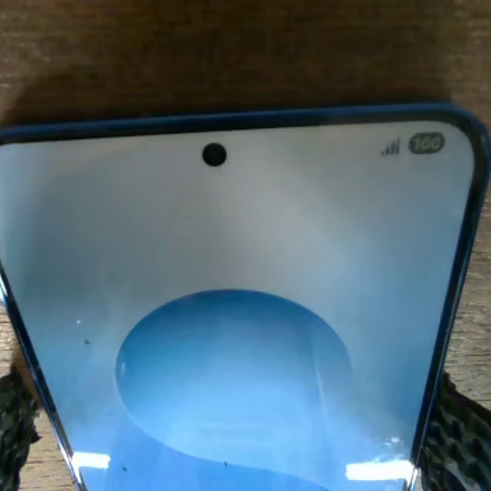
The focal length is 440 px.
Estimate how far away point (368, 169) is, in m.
0.063
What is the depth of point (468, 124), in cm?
6.5
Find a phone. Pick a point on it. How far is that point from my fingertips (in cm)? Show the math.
Where the fingertips would meet: at (228, 403), depth ≈ 9.5 cm
Phone: at (227, 251), depth ≈ 6.9 cm
Forward = object depth - fingertip depth = 6.9 - 9.5 = -2.6 cm
Right of the fingertips ≈ 0.0 cm
Down from the fingertips ≈ -3.3 cm
Distance = √(forward² + right² + down²) = √((-2.6)² + 0.0² + (-3.3)²) = 4.2 cm
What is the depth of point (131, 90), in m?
0.067
